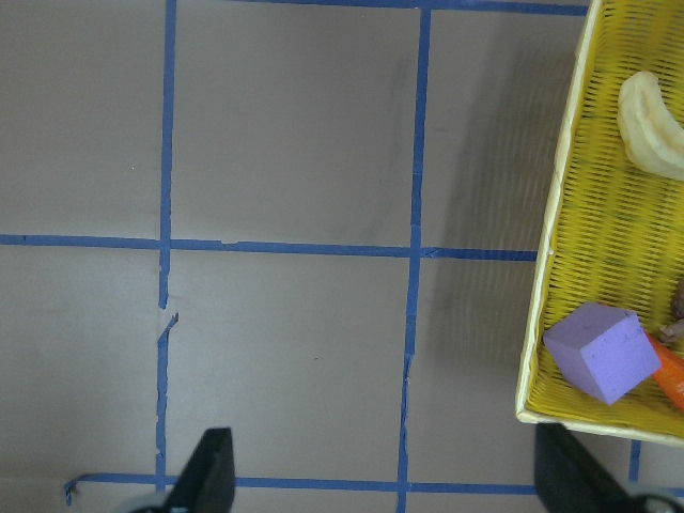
Moving forward 0.22 m along where it's aimed, does the hand stay short of the yellow tray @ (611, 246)? True or false? -> true
Do you need to move left to be aligned with the yellow tray? True or false? -> false
